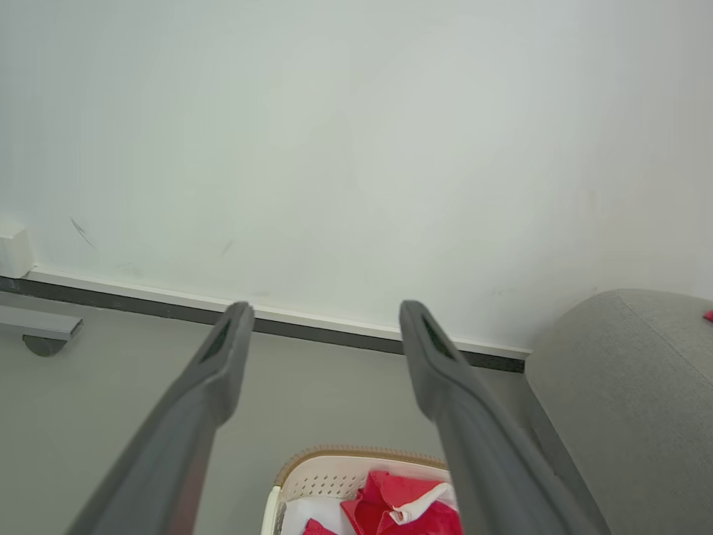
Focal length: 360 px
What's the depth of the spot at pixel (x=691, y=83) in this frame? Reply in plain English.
601 millimeters.
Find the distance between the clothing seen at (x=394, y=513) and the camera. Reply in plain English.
About 407 millimeters from the camera.
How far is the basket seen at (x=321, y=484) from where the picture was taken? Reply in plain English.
442 millimeters or so.
